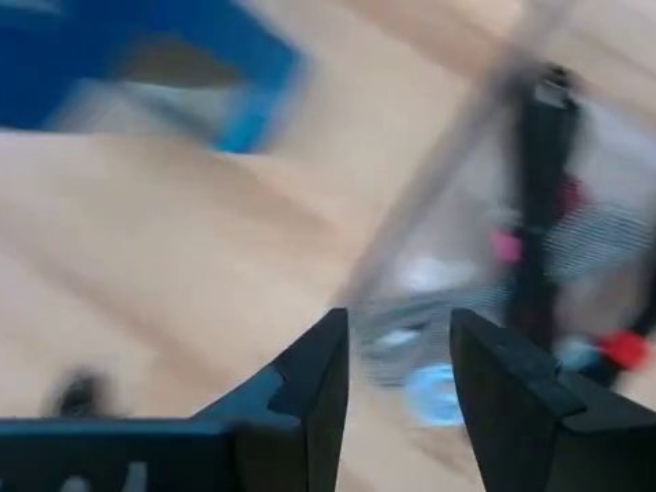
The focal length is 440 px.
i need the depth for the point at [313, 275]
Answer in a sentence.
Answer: The distance from the camera to the point at [313, 275] is 27.2 centimeters.
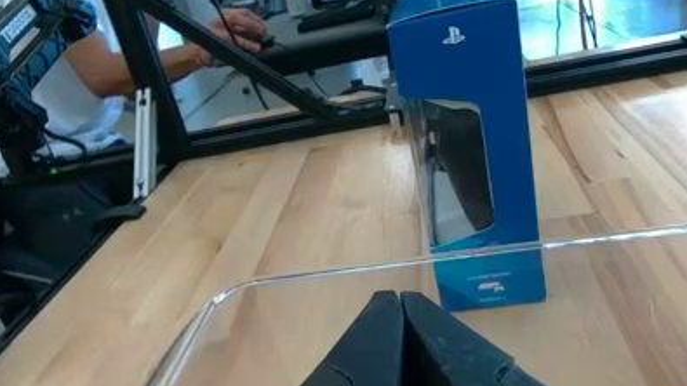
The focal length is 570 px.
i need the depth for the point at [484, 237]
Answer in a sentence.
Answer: The distance from the camera to the point at [484, 237] is 33.7 centimeters.
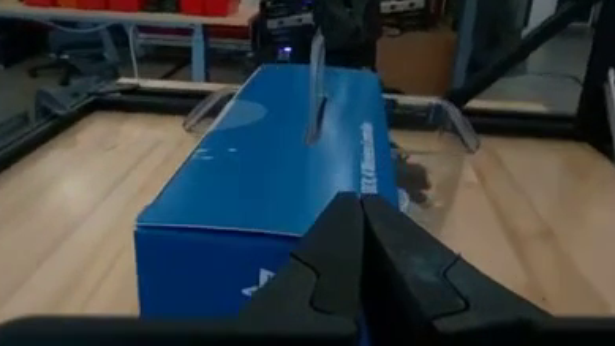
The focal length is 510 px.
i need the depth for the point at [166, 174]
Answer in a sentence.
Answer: The distance from the camera to the point at [166, 174] is 58.1 centimeters.
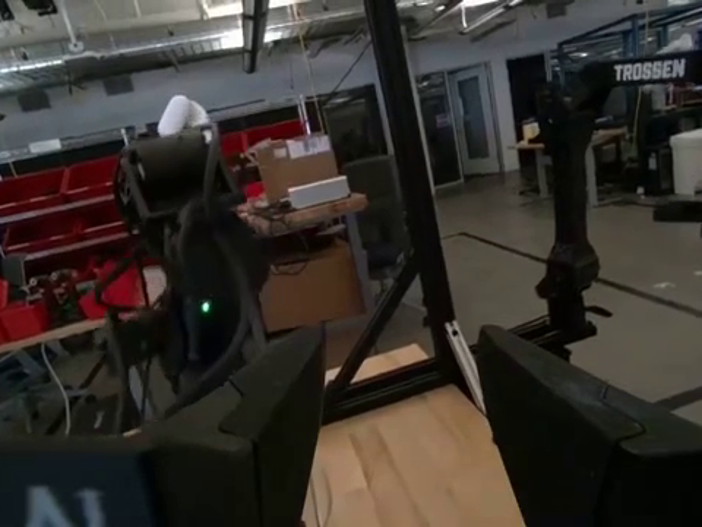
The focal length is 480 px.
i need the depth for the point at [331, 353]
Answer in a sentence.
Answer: The distance from the camera to the point at [331, 353] is 244.1 centimeters.
